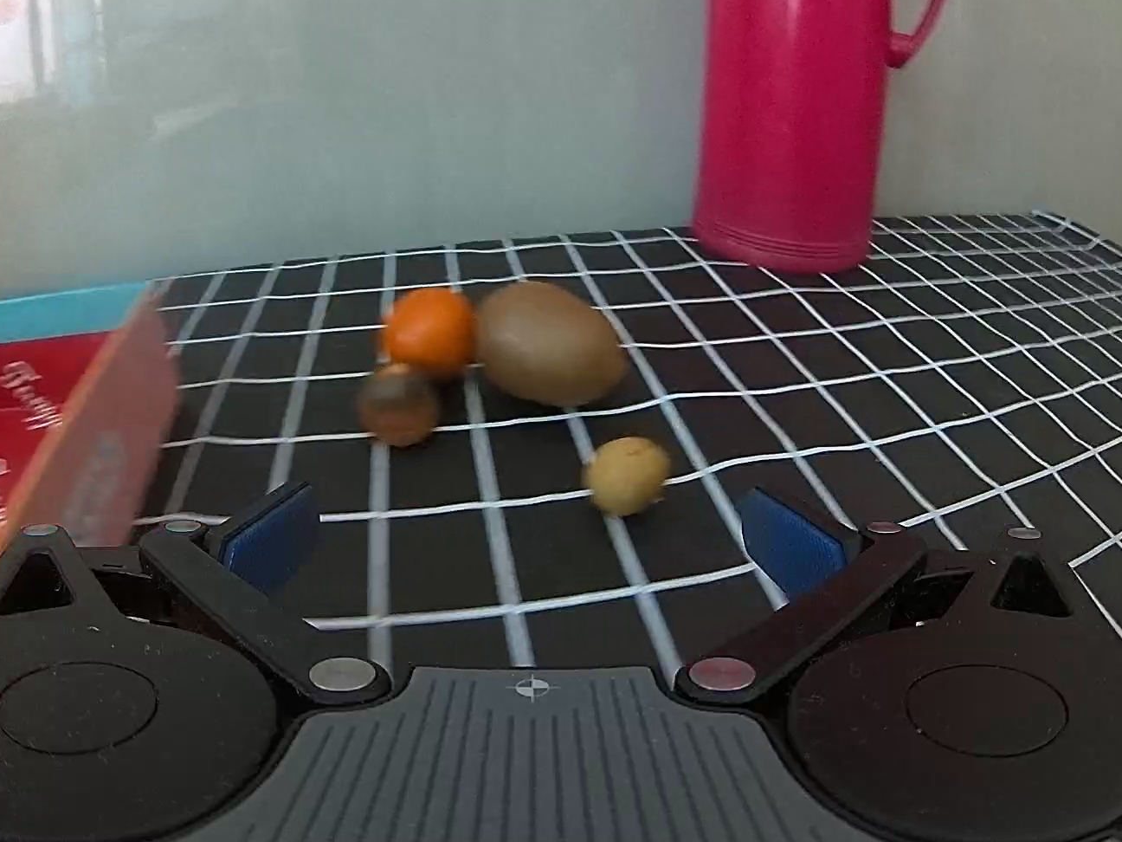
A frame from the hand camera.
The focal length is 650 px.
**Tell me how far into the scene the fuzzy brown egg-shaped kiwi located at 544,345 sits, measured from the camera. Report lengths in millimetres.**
About 248 millimetres

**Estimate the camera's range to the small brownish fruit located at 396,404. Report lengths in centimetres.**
About 24.0 centimetres

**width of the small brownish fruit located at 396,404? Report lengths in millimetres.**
About 32 millimetres

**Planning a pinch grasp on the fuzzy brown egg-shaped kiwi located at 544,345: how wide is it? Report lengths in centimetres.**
About 6.2 centimetres

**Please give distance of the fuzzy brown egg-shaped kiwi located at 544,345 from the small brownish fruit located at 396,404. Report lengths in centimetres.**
About 6.1 centimetres

